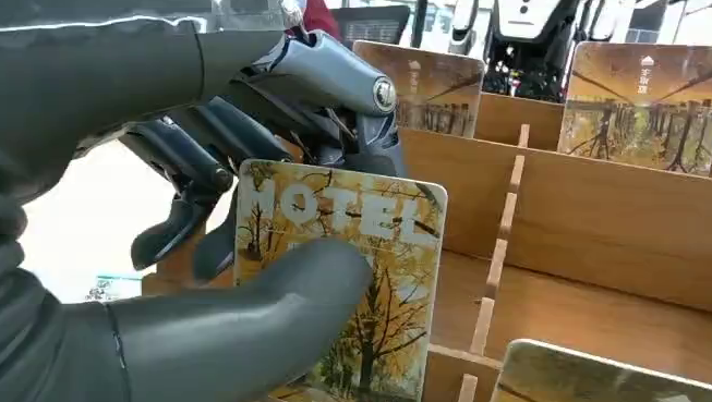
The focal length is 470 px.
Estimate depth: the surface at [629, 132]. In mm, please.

194 millimeters

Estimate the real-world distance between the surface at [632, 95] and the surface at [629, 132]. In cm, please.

1.5 centimeters

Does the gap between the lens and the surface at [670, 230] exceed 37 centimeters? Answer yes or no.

no

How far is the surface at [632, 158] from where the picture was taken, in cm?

19.5 centimeters

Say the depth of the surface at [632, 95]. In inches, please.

7.5 inches

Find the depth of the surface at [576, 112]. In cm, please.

20.1 centimeters

